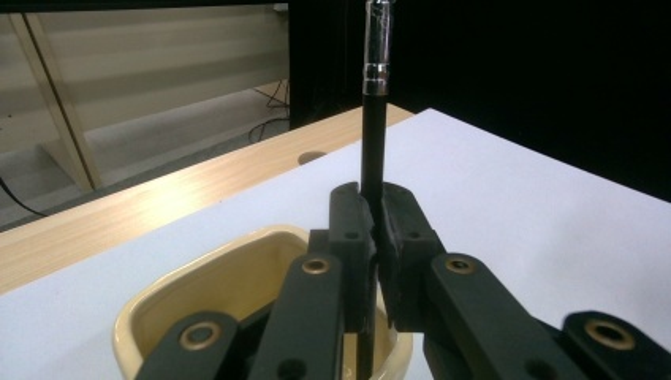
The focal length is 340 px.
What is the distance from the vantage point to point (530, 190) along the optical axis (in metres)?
0.41

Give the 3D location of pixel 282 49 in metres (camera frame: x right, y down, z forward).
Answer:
(-0.260, -0.678, 1.658)

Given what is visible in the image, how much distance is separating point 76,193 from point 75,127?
261 millimetres

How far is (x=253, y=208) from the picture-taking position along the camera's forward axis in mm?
329

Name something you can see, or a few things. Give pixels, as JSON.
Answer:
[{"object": "pen", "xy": [372, 133]}]

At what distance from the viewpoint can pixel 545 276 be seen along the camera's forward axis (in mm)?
299

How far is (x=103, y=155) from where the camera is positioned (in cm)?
139.2

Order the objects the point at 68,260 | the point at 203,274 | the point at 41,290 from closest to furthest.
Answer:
the point at 203,274 < the point at 41,290 < the point at 68,260

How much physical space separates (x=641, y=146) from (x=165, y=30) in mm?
1451

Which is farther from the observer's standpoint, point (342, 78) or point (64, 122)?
point (342, 78)

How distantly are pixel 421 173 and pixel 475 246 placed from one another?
0.392ft

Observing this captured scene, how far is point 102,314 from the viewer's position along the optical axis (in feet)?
0.74

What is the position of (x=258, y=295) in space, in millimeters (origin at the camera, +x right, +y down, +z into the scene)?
(-37, 51, 166)

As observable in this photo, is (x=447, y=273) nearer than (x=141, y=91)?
Yes

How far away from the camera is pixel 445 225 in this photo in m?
0.34

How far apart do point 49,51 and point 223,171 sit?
39.29 inches

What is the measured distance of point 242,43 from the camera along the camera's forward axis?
1.48 metres

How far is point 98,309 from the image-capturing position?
229mm
